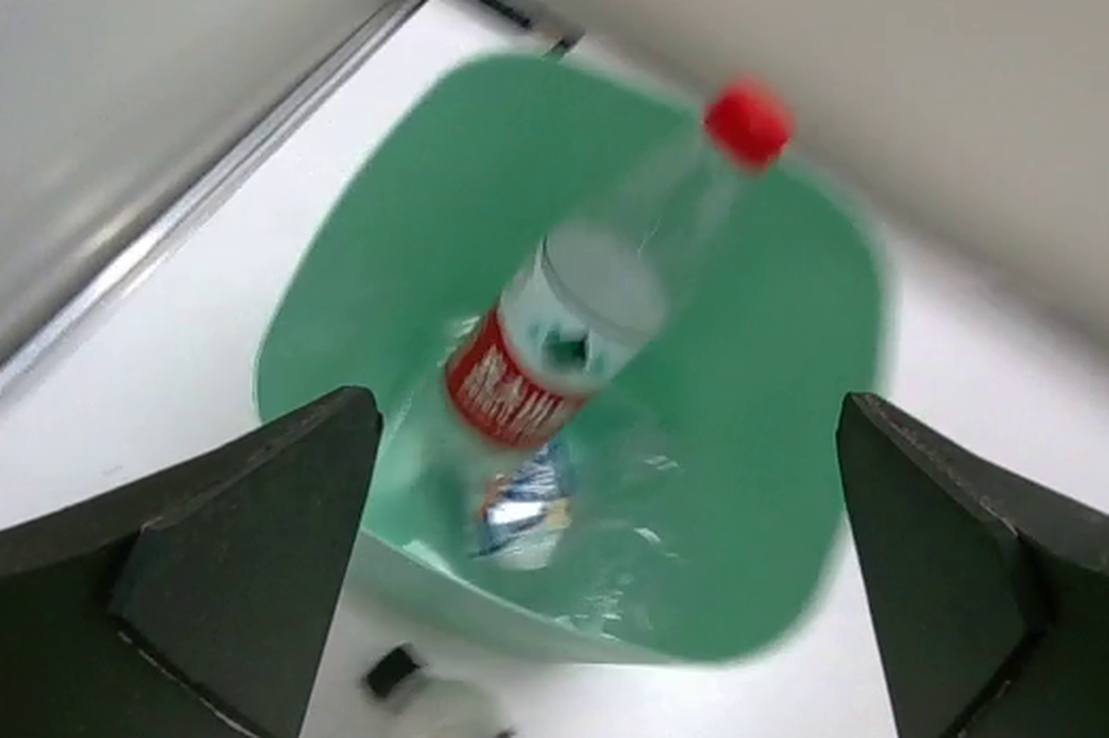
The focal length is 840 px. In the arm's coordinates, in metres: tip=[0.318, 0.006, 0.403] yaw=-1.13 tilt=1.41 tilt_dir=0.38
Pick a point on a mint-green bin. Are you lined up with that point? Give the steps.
Mint-green bin: pixel (514, 136)
Going straight down, the gripper lands at: (447, 583)
Offset right in the picture ~ 0.006 m
Offset up in the picture ~ 0.188 m
Picture right, in the arm's axes = (cos(yaw), sin(yaw)) = (cos(-1.13), sin(-1.13)) = (0.427, -0.904)
Picture up, in the arm's axes = (-sin(yaw), cos(yaw)) = (0.904, 0.427)
Move = offset right * picture right + offset up * picture up = 0.006 * (0.427, -0.904) + 0.188 * (0.904, 0.427) = (0.173, 0.075) m
Target = tip + move = (0.318, 0.006) + (0.173, 0.075) = (0.491, 0.081) m
Length of the move = sqrt(0.173**2 + 0.075**2) = 0.189 m
Lined up (within 0.02 m)? 0.189 >= 0.02, so no
